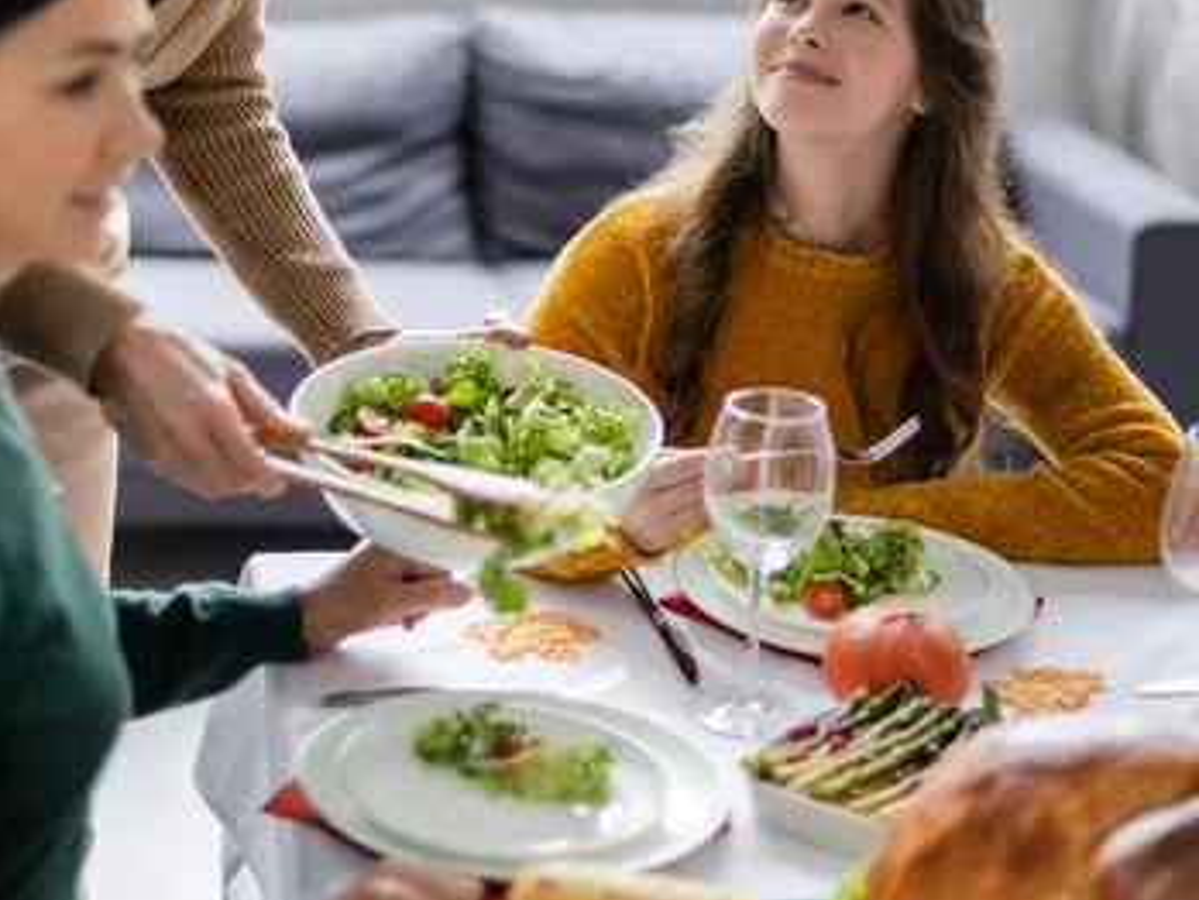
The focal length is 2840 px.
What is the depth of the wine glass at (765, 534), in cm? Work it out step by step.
Edges: (763, 388), (756, 739)
Actual size ≈ 22.2 cm
Size in the image = √((763 − 756)² + (739 − 388)²) = 351 px
Distance from the camera = focal length × actual size ÷ size in the image = 2840 × 22.2 ÷ 351 = 179.6 cm
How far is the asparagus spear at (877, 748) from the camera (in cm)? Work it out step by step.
Edges: (836, 803), (950, 705)
Actual size ≈ 9.0 cm
Size in the image = √((950 − 836)² + (803 − 705)²) = 150 px
Distance from the camera = focal length × actual size ÷ size in the image = 2840 × 9.0 ÷ 150 = 170.4 cm
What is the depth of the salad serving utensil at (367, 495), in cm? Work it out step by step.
Edges: (274, 467), (484, 532)
Actual size ≈ 12.4 cm
Size in the image = √((484 − 274)² + (532 − 467)²) = 220 px
Distance from the camera = focal length × actual size ÷ size in the image = 2840 × 12.4 ÷ 220 = 160.1 cm
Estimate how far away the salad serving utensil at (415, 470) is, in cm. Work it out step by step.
Edges: (308, 445), (546, 501)
Actual size ≈ 14.0 cm
Size in the image = √((546 − 308)² + (501 − 445)²) = 244 px
Distance from the camera = focal length × actual size ÷ size in the image = 2840 × 14.0 ÷ 244 = 163.0 cm
